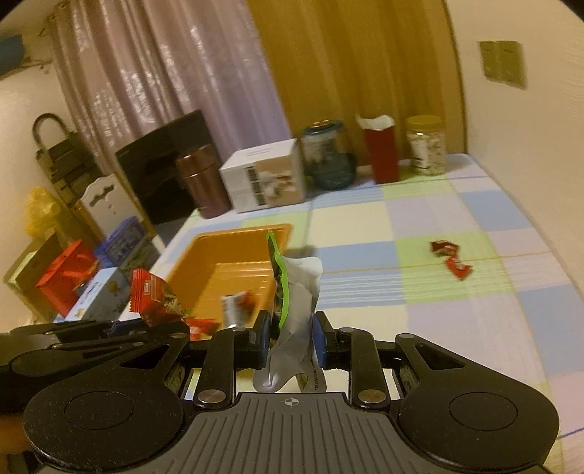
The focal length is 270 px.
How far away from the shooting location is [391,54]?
519 millimetres

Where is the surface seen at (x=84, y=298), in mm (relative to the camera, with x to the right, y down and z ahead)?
(-731, 161, 753)

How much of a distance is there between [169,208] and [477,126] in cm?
110.2

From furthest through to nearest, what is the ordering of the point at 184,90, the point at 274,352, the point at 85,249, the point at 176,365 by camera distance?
1. the point at 184,90
2. the point at 85,249
3. the point at 274,352
4. the point at 176,365

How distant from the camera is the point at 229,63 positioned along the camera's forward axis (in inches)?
50.40

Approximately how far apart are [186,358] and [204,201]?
690 millimetres

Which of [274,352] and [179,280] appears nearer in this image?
[274,352]

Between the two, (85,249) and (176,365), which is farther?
(85,249)

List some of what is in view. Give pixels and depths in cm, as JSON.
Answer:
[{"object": "green packet", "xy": [280, 291], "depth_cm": 14.6}]

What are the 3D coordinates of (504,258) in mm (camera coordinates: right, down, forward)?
(344, 9, 341)

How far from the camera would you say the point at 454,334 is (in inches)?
11.30

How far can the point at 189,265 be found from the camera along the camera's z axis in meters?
0.498

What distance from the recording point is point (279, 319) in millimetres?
134

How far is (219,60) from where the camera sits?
1.265 meters

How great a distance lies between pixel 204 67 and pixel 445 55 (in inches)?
53.58

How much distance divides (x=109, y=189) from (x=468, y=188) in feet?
5.482

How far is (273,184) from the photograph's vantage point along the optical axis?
64.4cm

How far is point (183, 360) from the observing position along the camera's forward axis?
0.258ft
